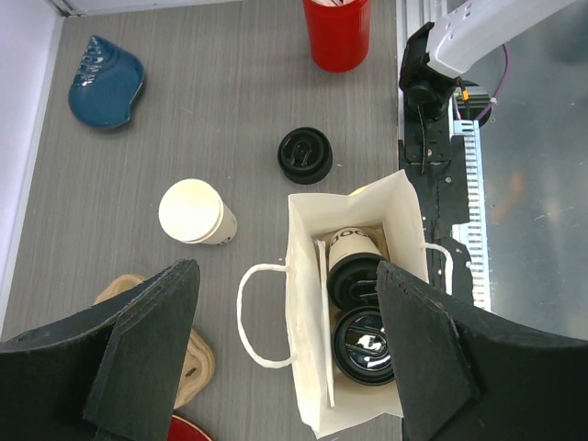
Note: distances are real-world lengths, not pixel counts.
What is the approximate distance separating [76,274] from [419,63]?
25.93 inches

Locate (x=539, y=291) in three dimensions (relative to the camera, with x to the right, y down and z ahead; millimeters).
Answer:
(358, 101, 521)

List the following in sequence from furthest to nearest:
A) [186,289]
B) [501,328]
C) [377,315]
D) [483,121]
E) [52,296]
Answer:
[52,296] > [483,121] > [377,315] > [186,289] > [501,328]

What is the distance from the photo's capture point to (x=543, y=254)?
53.1 cm

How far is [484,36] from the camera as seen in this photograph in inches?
15.78

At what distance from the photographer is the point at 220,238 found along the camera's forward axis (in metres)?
0.56

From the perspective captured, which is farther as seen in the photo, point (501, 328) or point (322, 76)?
point (322, 76)

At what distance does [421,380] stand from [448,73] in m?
0.47

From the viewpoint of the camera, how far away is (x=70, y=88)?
69.8 cm

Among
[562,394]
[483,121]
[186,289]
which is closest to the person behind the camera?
[562,394]

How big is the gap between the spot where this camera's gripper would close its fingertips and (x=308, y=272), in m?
0.27

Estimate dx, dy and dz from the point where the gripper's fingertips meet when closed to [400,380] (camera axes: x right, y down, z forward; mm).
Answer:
(38, 34, -32)

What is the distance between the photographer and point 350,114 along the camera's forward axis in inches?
24.74

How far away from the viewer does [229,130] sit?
2.163 feet

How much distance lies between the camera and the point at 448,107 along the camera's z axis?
58.6 cm

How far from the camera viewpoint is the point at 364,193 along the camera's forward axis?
330 mm

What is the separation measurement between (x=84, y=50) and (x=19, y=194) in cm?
32.9

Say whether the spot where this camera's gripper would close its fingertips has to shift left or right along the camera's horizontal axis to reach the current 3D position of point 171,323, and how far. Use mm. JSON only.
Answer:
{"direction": "left", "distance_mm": 36}

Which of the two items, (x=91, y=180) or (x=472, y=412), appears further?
(x=91, y=180)

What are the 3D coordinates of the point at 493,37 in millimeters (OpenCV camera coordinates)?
(222, -207, 398)

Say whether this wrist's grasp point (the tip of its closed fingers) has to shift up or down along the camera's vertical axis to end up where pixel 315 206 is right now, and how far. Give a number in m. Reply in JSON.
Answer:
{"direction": "up", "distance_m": 0.034}

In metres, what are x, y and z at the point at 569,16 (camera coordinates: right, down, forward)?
(0.460, -0.344, 0.600)

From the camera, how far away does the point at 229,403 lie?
559mm

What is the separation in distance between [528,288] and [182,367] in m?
0.55

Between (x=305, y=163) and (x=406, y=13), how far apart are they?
13.83 inches

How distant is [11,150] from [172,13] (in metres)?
0.42

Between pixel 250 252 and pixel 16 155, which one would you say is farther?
pixel 16 155
